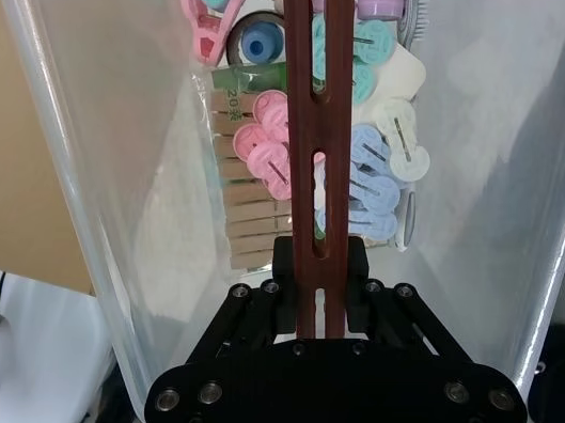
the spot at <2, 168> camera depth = 41.3 cm
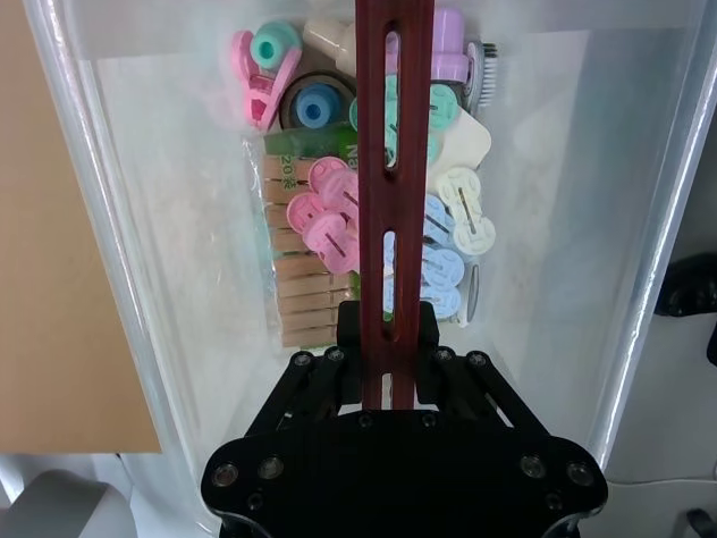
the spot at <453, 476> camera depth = 10.6 cm
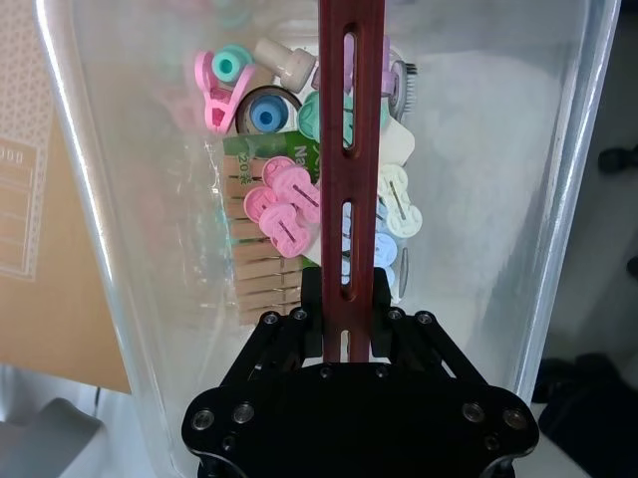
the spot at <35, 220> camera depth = 46.2 cm
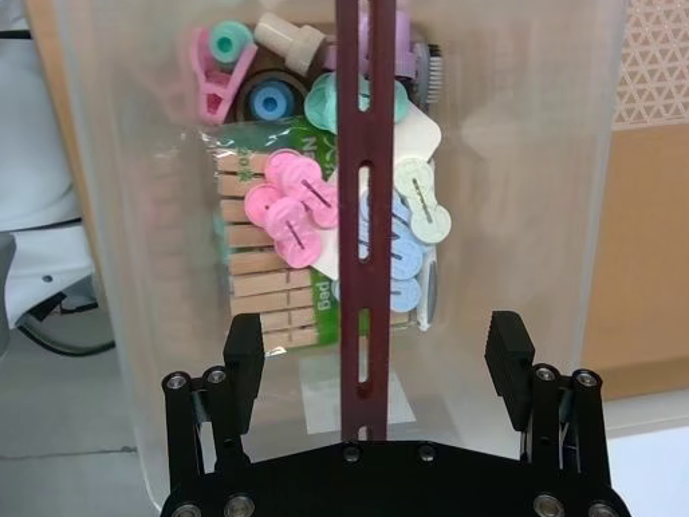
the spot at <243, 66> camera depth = 29.9 cm
